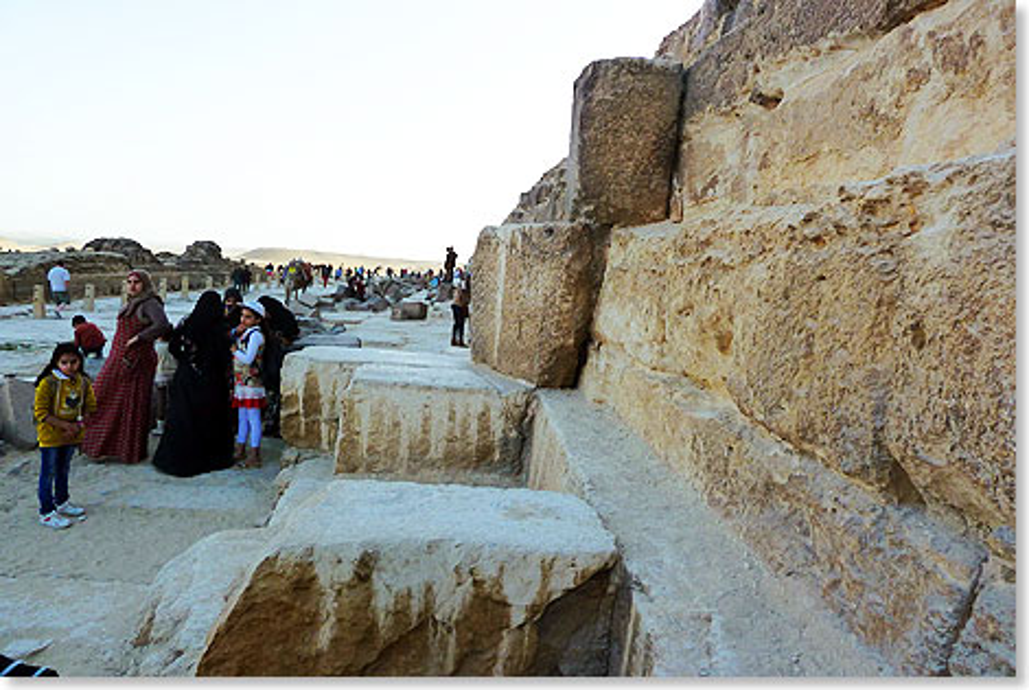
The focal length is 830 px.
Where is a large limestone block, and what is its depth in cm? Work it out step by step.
Pixel: (395, 588)
Edge pixels: (149, 610), (609, 570)
Size in the image = √((609 − 149)² + (610 − 570)²) = 462 px
True size ≈ 172.5 cm
Depth = focal length × true size / size in the image = 830 × 172.5 / 462 = 309.9 cm
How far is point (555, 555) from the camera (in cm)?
310.4
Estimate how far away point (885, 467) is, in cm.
279.1
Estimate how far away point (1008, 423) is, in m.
2.471
